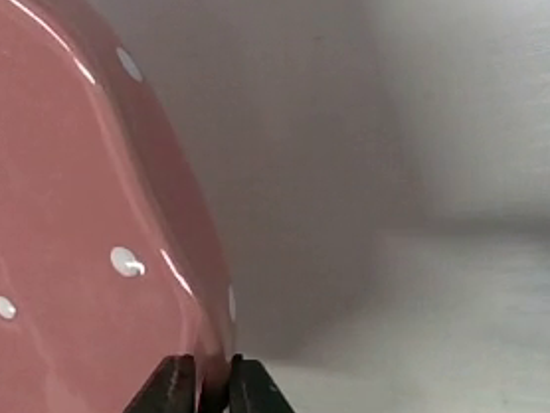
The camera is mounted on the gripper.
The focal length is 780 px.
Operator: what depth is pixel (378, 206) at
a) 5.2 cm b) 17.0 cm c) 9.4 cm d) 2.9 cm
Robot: b
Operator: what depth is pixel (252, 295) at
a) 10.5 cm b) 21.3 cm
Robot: b
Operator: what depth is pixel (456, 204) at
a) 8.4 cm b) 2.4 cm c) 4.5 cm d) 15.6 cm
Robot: d
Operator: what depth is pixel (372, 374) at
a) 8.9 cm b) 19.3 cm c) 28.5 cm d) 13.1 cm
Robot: b
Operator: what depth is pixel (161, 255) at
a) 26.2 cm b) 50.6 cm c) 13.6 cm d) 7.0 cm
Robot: c
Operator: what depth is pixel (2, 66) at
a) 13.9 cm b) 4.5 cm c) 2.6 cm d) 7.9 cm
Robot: a
